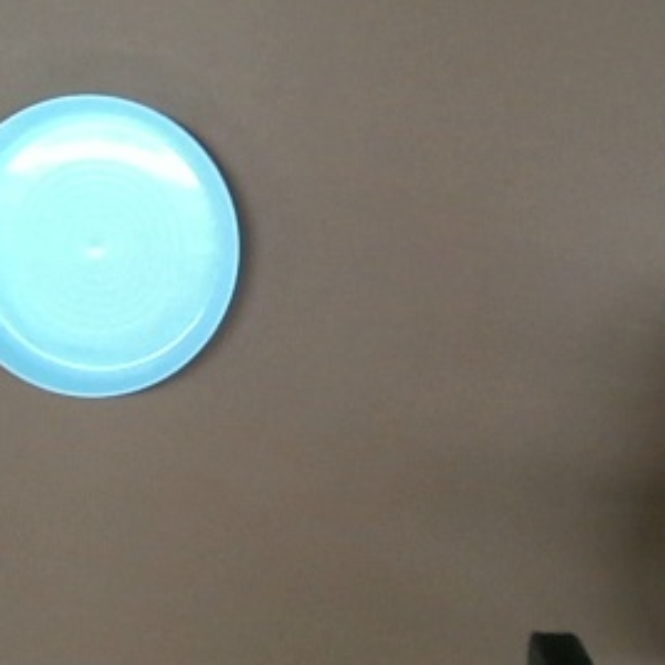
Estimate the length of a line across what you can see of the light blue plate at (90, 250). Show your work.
Physical size ≈ 18.7 cm
Opposite edges: (91, 95), (91, 396)
Apparent size = 396 - 95 = 301 px
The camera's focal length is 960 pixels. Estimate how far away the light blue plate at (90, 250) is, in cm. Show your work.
Depth = focal length * physical size / apparent size = 960 * 18.7 / 301 = 59.6 cm
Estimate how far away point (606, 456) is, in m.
0.605
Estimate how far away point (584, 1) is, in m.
0.578
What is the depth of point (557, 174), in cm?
58.9
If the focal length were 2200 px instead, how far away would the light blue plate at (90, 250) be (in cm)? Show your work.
Depth = focal length * physical size / apparent size = 2200 * 18.7 / 301 = 136.7 cm
